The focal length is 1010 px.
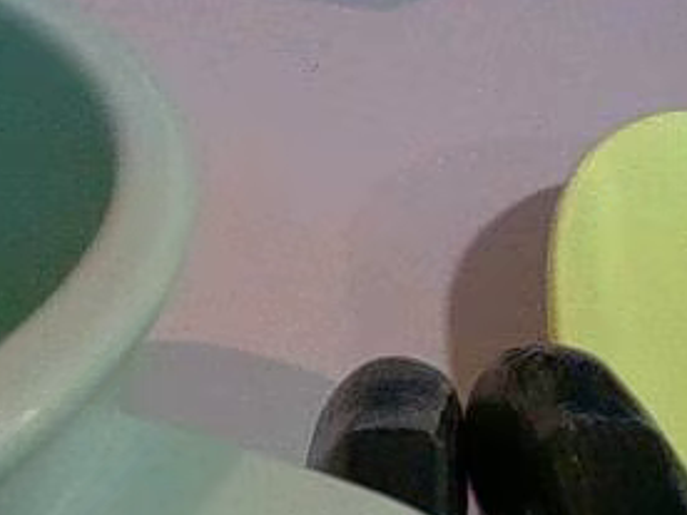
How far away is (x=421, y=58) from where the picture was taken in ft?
0.85

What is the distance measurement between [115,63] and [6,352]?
0.03m

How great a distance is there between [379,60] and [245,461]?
0.651 ft

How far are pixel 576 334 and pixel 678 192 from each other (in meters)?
0.05

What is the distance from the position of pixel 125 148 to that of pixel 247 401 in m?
0.09

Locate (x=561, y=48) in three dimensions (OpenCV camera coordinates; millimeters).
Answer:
(60, -57, 274)

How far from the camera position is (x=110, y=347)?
0.06 metres

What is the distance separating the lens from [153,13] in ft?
0.86

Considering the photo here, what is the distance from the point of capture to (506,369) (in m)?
0.09

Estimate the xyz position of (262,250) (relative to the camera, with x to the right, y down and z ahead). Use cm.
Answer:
(-1.5, -0.1, 19.0)

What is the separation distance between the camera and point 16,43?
8.9 centimetres

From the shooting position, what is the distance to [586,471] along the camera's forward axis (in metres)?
0.07

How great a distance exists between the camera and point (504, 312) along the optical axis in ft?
0.60

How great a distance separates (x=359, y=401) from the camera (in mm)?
90

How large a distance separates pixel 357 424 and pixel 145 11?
7.85 inches

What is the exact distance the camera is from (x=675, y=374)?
0.536 feet

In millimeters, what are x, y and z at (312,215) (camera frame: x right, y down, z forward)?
(-6, -8, 200)
